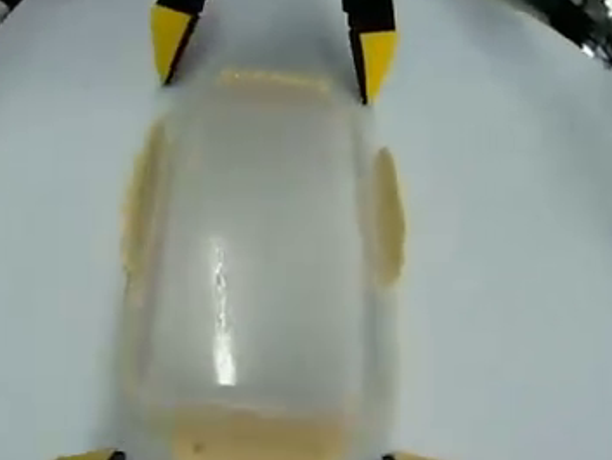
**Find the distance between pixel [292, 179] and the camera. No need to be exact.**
Around 0.18 m.

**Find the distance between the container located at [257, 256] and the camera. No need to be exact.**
Around 0.15 m.

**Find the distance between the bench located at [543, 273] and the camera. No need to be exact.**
Around 0.19 m.

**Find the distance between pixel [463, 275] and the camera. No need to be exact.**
Around 0.17 m.

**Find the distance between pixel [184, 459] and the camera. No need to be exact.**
Around 0.11 m.

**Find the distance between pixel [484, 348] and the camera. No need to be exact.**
Around 0.16 m.

